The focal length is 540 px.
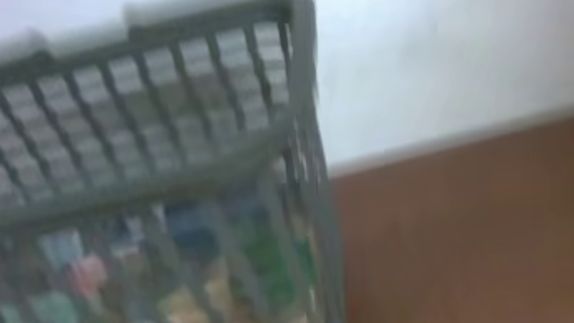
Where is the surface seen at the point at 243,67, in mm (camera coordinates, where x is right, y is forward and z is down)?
(-39, 552, -90)

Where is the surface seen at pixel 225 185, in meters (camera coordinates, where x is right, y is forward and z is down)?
(-0.033, 0.313, 0.014)

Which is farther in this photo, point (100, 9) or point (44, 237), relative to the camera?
point (100, 9)

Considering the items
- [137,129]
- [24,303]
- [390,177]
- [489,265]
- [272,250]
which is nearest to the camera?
[272,250]

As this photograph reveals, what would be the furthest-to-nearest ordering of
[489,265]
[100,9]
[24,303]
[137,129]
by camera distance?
[100,9], [137,129], [489,265], [24,303]

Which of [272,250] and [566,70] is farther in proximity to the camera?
[566,70]

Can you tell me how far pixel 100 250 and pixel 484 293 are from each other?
1.105 feet

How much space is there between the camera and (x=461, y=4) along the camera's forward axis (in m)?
0.628

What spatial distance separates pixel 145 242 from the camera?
35.6 centimetres

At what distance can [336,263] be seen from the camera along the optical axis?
0.521 m

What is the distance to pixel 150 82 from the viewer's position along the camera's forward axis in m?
0.567

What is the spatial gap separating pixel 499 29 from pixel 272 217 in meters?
0.448

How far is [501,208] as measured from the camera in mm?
573

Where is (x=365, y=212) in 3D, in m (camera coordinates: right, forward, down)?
(0.096, 0.645, 0.061)

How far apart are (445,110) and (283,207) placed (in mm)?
429

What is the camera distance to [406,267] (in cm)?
54.7

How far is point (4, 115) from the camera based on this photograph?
0.596m

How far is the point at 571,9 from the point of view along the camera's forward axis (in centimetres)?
62.7

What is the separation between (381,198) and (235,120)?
0.203 m

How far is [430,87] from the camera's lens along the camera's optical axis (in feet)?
2.253

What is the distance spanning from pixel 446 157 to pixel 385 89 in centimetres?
11.9

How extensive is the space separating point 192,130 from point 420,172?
282 millimetres

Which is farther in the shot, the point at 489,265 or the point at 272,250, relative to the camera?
the point at 489,265
